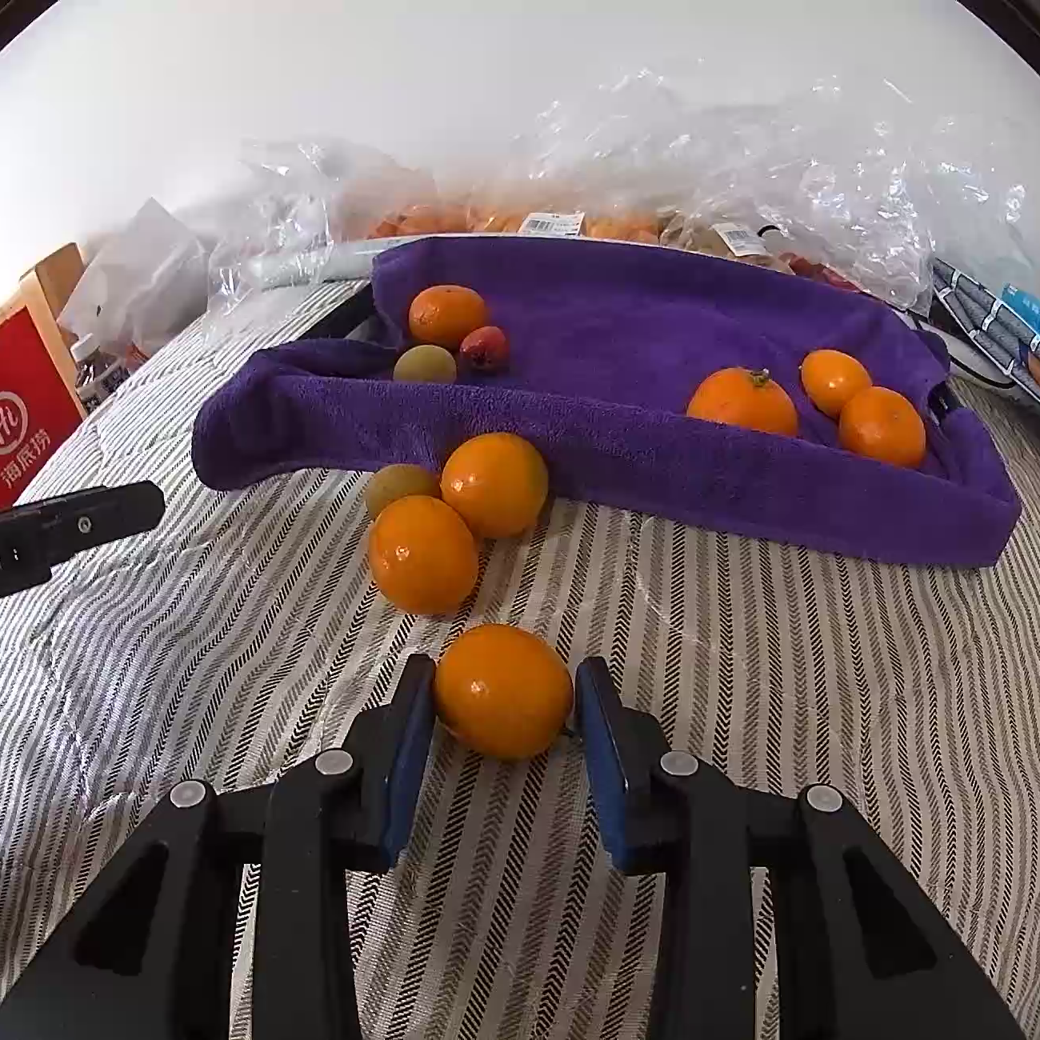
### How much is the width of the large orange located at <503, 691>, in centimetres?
3.1cm

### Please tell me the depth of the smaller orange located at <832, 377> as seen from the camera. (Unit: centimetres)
17.6cm

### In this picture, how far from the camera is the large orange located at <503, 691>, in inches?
4.0in

